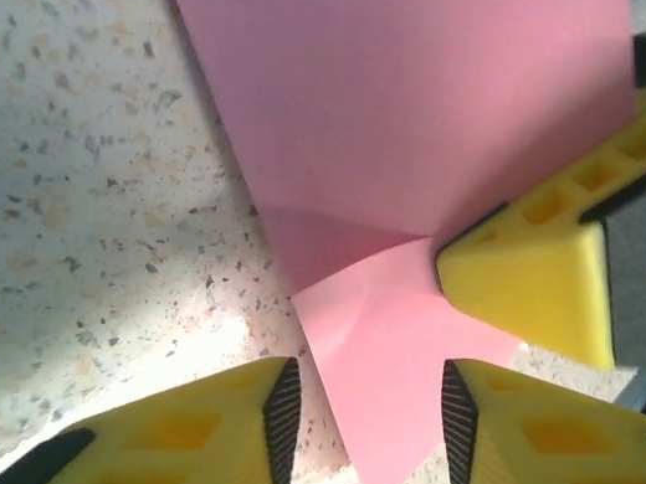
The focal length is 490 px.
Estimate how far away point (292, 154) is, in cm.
12.4
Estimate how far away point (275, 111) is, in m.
0.12
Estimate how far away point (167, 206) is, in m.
0.12
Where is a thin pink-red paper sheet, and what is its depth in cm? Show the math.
Position in the image: (409, 62)
Opposite edges: (257, 206), (630, 64)
Span in the image = √((630 - 257)² + (206 - 64)²) = 399 px
True span ≈ 9.6 cm
Distance = focal length × true span / span in the image = 490 × 9.6 / 399 = 11.8 cm
